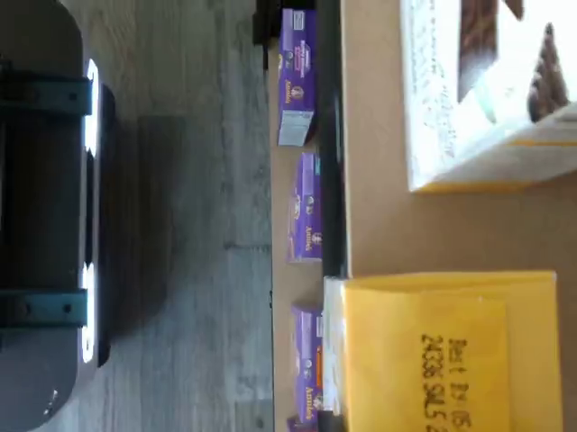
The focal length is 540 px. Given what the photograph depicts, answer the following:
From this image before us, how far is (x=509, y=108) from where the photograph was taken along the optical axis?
0.524ft

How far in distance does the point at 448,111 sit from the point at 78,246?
20.96 inches

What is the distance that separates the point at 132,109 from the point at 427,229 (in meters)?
0.863

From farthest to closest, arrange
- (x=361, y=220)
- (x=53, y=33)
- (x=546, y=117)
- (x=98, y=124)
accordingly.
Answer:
(x=98, y=124) > (x=53, y=33) > (x=361, y=220) > (x=546, y=117)

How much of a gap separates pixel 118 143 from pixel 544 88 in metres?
0.952

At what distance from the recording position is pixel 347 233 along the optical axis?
26.0 cm

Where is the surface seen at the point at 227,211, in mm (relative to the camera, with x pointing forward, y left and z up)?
(1008, 128, 26)

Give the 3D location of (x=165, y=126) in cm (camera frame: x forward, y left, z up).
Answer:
(101.4, 24.3, 18.5)

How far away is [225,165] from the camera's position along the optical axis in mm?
1018

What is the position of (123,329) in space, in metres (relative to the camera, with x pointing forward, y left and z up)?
(0.965, 0.306, -0.184)

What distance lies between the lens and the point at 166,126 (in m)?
1.014

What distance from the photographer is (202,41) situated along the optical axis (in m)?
1.039

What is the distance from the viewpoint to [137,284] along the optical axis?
38.43 inches

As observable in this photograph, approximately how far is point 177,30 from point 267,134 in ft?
0.856

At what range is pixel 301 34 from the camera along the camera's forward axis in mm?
747

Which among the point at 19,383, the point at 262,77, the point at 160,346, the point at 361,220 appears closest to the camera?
the point at 361,220

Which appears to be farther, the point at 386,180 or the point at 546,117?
the point at 386,180

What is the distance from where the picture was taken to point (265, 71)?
1.049m

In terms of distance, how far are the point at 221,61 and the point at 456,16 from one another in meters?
0.900

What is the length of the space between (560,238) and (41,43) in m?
0.621

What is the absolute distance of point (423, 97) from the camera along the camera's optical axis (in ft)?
0.771

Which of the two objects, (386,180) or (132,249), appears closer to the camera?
(386,180)

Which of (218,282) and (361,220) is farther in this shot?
(218,282)
